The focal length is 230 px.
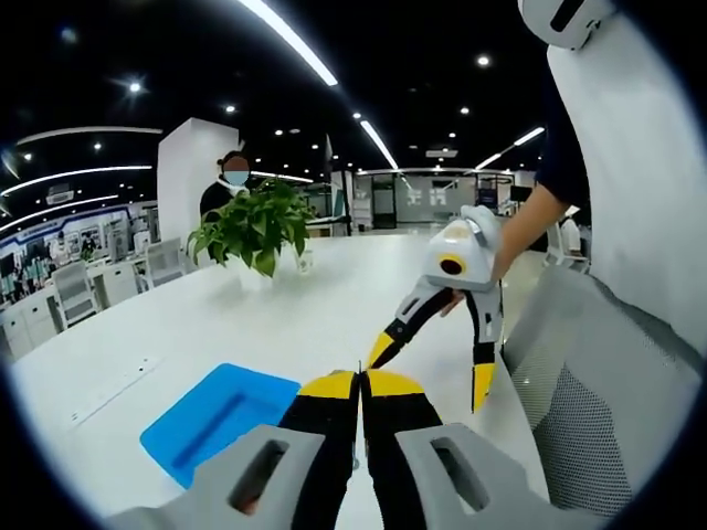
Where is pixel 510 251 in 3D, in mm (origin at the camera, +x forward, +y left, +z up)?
(254, -196, 19)

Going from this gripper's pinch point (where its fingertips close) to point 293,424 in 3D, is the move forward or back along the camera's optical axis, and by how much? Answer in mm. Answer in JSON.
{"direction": "back", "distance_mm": 56}

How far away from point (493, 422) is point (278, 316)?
18.23 inches

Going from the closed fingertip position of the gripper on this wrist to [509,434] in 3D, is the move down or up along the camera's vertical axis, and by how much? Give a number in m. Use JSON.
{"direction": "down", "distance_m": 0.122}

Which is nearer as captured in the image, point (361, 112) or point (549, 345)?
point (549, 345)

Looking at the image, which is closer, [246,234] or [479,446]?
[479,446]

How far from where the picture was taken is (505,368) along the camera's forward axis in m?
0.27

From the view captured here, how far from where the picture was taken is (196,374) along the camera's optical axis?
0.28 metres

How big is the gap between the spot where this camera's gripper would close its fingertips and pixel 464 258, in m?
0.15

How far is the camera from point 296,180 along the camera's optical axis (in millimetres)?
5287

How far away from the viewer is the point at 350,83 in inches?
102.98

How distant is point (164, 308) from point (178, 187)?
290.8 centimetres

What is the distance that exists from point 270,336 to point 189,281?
2.336ft

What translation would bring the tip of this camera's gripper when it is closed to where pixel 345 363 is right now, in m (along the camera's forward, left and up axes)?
(0.215, 0.024, -0.089)

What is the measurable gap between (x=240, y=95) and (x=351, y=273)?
3.34 m

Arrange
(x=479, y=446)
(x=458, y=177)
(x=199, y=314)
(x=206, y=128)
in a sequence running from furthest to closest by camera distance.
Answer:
(x=458, y=177) > (x=206, y=128) > (x=199, y=314) > (x=479, y=446)

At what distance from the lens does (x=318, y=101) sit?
3.00m

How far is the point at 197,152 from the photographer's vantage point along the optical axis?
237.1cm

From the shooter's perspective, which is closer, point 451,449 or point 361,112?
point 451,449

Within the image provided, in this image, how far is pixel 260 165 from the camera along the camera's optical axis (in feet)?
15.40

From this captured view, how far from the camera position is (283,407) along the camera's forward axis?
228 mm

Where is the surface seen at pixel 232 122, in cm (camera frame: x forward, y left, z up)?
(295.3, 212.0, 242.3)

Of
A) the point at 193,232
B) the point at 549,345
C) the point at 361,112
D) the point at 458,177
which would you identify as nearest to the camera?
the point at 549,345

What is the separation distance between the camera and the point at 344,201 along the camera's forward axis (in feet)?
6.57

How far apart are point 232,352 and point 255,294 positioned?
0.32 m

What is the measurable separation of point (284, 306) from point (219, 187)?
124.5 cm

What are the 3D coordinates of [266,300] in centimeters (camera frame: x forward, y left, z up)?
(59.4, 24.9, -9.5)
